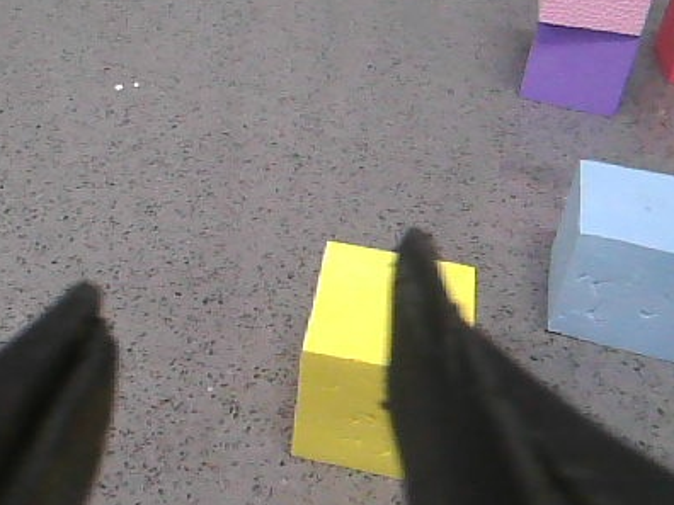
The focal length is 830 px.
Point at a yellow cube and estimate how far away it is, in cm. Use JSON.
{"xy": [361, 357], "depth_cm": 29.1}
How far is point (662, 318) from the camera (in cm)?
36.5
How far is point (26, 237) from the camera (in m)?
0.43
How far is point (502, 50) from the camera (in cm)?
61.4
